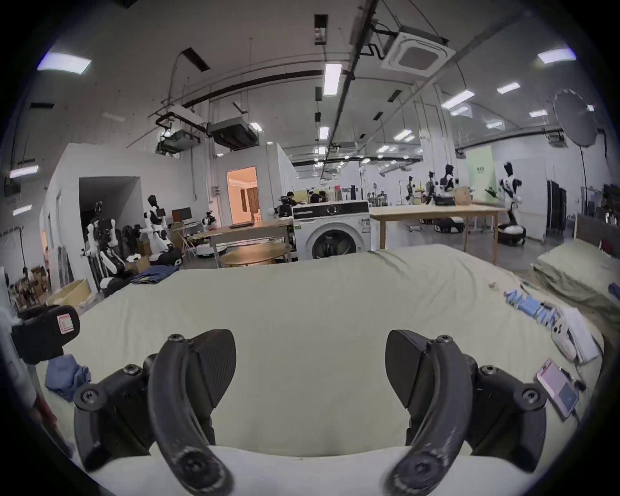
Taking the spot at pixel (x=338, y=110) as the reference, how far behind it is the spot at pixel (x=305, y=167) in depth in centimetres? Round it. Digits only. 304
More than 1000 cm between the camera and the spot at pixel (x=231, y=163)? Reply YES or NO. NO
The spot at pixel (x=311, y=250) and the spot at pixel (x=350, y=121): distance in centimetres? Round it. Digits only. 908
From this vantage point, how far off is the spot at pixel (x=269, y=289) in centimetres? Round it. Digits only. 67
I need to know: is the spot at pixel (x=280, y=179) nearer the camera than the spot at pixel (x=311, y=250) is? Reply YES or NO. NO
